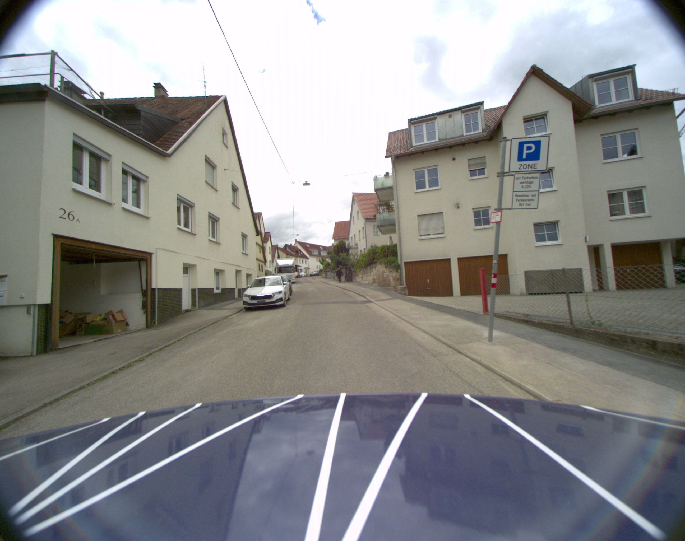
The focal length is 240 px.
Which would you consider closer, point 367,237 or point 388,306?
point 388,306

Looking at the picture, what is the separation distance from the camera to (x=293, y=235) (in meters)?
35.3

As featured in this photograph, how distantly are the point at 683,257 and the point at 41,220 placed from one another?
2990cm

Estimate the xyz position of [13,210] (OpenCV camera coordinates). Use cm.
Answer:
(-707, -135, 516)

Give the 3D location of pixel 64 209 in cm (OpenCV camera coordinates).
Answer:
(-662, -151, 570)

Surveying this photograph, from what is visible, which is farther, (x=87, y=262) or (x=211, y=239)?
(x=211, y=239)

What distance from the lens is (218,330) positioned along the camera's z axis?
753 centimetres

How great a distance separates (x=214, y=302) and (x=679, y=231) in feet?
71.2

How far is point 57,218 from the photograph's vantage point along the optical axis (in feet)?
18.2

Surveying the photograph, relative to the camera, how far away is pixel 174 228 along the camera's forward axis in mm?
9558

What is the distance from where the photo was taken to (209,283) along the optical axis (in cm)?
1183

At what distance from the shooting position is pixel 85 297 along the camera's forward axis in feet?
26.6

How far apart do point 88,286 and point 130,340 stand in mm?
3281

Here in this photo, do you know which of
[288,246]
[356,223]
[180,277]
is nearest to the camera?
[180,277]

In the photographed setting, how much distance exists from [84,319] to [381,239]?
2714 cm

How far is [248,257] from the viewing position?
17.4 meters

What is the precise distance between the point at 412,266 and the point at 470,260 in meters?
3.08

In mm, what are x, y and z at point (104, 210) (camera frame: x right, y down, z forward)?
(-6689, -1753, 6714)

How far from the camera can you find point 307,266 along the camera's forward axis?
75.6m

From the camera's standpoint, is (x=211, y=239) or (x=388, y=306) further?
(x=211, y=239)

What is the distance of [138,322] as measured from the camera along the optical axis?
318 inches

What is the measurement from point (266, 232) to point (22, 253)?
154ft

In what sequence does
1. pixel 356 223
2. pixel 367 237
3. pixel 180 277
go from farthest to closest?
pixel 356 223
pixel 367 237
pixel 180 277
